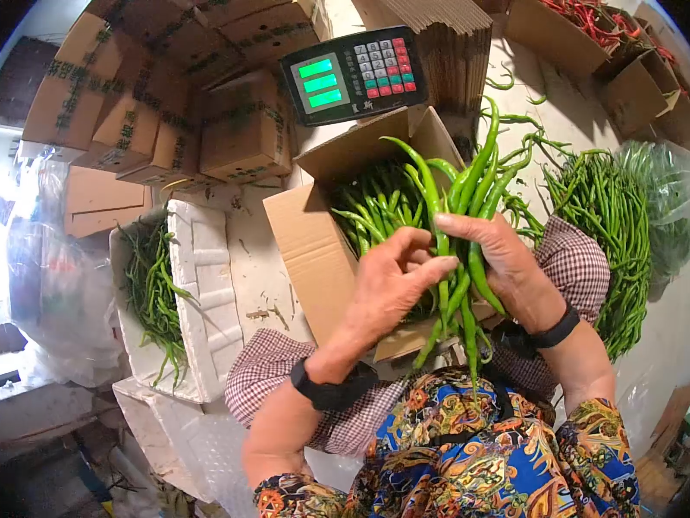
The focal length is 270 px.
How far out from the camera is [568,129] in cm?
54.8

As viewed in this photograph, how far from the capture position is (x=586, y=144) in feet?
1.758

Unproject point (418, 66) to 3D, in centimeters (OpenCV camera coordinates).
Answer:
(12.5, -33.3, 35.6)

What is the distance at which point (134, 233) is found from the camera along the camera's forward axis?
0.628 metres

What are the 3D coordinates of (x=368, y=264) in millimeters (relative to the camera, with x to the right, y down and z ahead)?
(22, 5, 251)

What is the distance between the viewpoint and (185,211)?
630mm

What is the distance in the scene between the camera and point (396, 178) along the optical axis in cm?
44.9

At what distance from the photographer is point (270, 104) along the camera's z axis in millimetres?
628

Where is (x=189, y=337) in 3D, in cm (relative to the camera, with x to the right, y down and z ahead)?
(-41.0, 20.5, 58.8)

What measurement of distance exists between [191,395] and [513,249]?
2.724 feet

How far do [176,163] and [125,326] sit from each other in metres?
0.674

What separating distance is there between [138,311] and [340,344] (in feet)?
2.723

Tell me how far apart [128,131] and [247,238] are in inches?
20.03

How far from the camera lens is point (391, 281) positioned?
0.808 feet

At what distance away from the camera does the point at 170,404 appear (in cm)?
76.3

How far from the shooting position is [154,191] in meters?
0.933

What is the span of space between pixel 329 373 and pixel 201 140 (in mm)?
698

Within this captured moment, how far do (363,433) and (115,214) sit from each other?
3.274 feet
